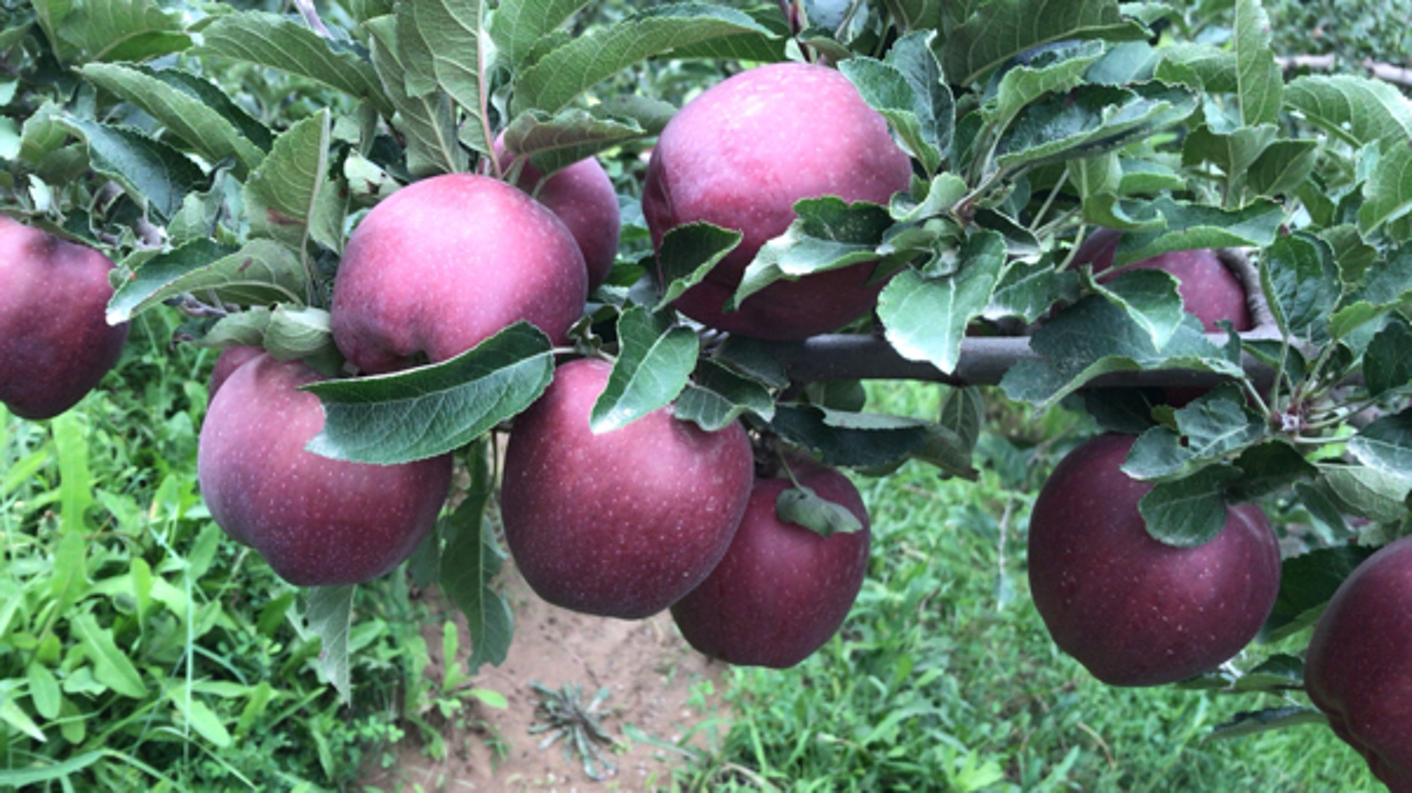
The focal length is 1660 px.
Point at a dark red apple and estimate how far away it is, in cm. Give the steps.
Pixel: (763, 189)
Edge pixels: (756, 337), (787, 64)
Size in pixels = √((787 - 756)² + (337 - 64)²) = 275 px
Physical size ≈ 8.2 cm
Depth = focal length · physical size / size in pixels = 1660 · 8.2 / 275 = 49.5 cm
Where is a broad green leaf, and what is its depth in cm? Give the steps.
Pixel: (434, 401)
Edge pixels: (309, 443), (551, 361)
Size in pixels = √((551 - 309)² + (443 - 361)²) = 256 px
Physical size ≈ 7.3 cm
Depth = focal length · physical size / size in pixels = 1660 · 7.3 / 256 = 47.3 cm
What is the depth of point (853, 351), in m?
0.573
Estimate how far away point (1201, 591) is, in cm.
55.9
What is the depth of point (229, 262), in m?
0.479
